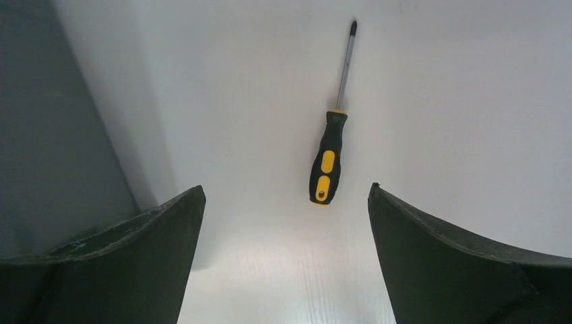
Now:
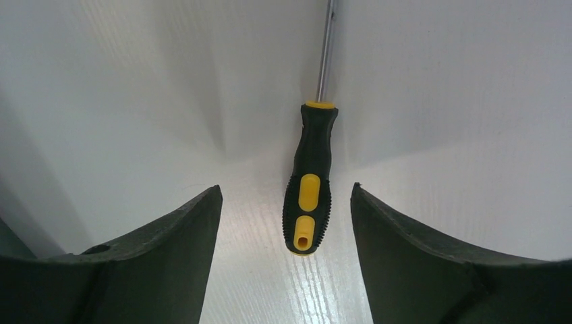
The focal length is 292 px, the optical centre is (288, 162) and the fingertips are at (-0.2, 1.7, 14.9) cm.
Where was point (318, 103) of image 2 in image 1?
[336, 110]
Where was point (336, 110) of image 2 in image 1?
[346, 115]
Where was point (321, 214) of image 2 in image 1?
[334, 176]
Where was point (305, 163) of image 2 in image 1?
[327, 143]
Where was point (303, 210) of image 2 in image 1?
[323, 172]
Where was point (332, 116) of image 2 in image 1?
[344, 118]
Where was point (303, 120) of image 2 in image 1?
[327, 120]
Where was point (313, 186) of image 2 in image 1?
[330, 158]
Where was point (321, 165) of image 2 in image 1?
[336, 146]
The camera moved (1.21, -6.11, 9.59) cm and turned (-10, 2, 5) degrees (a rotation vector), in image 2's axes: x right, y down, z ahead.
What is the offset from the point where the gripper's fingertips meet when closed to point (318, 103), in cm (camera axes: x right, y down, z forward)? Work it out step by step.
In image 1: (336, 110)
Lens distortion: small
Corrected for the turn = (336, 110) rotated by (10, -2, -5) degrees = (320, 52)
Shift in y = 52 - 103 = -51 px
Pixels from centre = 52 - 162 = -110 px
Depth = (focal length · move down - pixels from centre · move ahead) / shift = (292 · (-6.11) - (-110) · 9.59) / (-51) = (-1784.12 - (-1054.9)) / (-51) = -729.22 / (-51) = 14.3 cm
Right of the camera = (x - centre x) · depth / focal length = (318 - 288) · 14.3 / 292 = 1.5 cm
Down from the camera = (y - centre y) · depth / focal length = (103 - 162) · 14.3 / 292 = -2.9 cm
Offset = (right, down, depth) - fingertips = (1.5, -2.9, 14.3) - (-0.2, 1.7, 14.9) = (1.7, -4.6, -0.6) cm
Would closing now pinch that exact spot? no
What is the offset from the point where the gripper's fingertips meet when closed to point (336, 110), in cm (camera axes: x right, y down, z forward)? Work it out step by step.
In image 1: (346, 115)
Lens distortion: small
Corrected for the turn = (346, 115) rotated by (10, -2, -5) degrees = (331, 56)
Shift in y = 56 - 110 = -54 px
Pixels from centre = 56 - 162 = -106 px
Depth = (focal length · move down - pixels from centre · move ahead) / shift = (292 · (-6.11) - (-106) · 9.59) / (-54) = (-1784.12 - (-1016.54)) / (-54) = -767.58 / (-54) = 14.2 cm
Right of the camera = (x - centre x) · depth / focal length = (336 - 288) · 14.2 / 292 = 2.3 cm
Down from the camera = (y - centre y) · depth / focal length = (110 - 162) · 14.2 / 292 = -2.5 cm
Offset = (right, down, depth) - fingertips = (2.3, -2.5, 14.2) - (-0.2, 1.7, 14.9) = (2.5, -4.2, -0.7) cm
Would closing now pinch that exact spot? no
